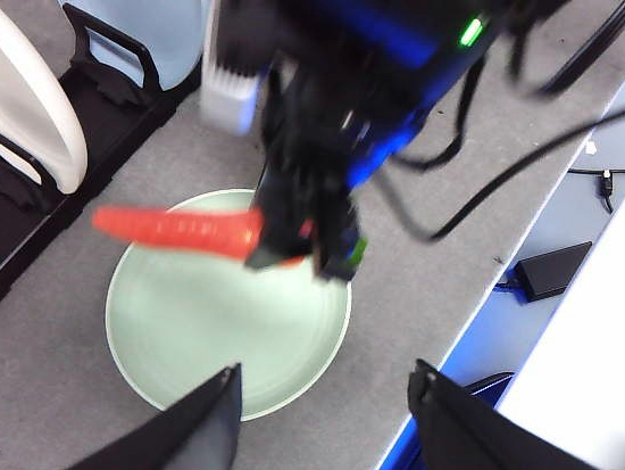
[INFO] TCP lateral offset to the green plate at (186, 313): left 0.119m
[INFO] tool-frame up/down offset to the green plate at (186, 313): down 0.112m
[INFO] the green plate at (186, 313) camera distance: 0.436m
